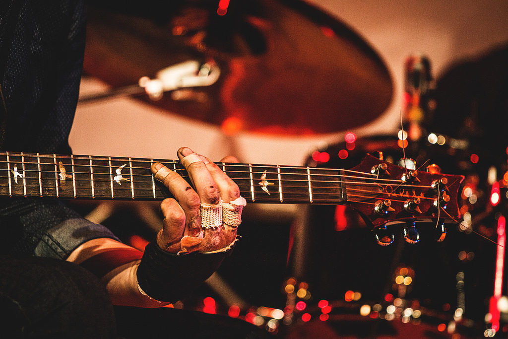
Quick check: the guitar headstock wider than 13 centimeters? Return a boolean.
False
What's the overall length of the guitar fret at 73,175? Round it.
The span of the guitar fret at 73,175 along its longest direction is 5 centimeters.
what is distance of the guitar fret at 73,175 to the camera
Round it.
In camera coordinates, the guitar fret at 73,175 has a depth of 68 centimeters.
